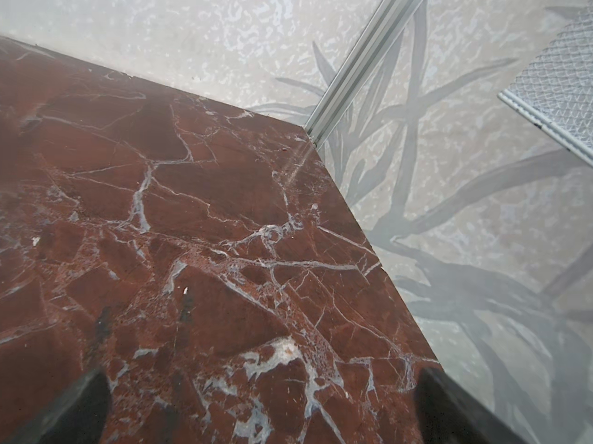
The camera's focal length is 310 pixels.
### Depth to pixel (484, 179), please.
A: 38.2 cm
B: 23.2 cm
C: 62.9 cm
A

### Which has the larger distance to the camera, pixel (52, 173) or pixel (246, 63)?
A: pixel (52, 173)
B: pixel (246, 63)
B

### Which sits in front relative to the camera, pixel (531, 223) or pixel (47, 166)?
A: pixel (531, 223)
B: pixel (47, 166)
B

### What's the range from the camera to pixel (39, 48)?
A: 14.1 cm
B: 29.3 cm
B

### Pixel (484, 179) and pixel (246, 63): distance?
A: 69.0 cm
B: 34.2 cm
C: 139.4 cm
D: 281.7 cm
B

### How far is pixel (551, 142) from me, looking through this camera?
A: 48.1 cm
B: 24.1 cm
C: 34.0 cm
C

